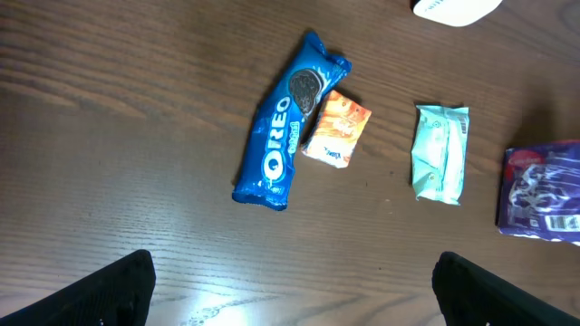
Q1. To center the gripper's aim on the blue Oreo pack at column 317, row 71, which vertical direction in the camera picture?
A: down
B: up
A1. B

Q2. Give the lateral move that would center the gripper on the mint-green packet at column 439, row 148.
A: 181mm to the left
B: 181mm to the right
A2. B

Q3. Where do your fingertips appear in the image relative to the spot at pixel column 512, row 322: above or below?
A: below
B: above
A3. B

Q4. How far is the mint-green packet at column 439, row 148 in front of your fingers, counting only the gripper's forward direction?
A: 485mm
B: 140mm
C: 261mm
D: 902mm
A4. C

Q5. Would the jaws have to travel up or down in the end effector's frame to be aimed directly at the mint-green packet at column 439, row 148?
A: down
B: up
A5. A

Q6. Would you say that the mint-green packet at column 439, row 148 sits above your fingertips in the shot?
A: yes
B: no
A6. A

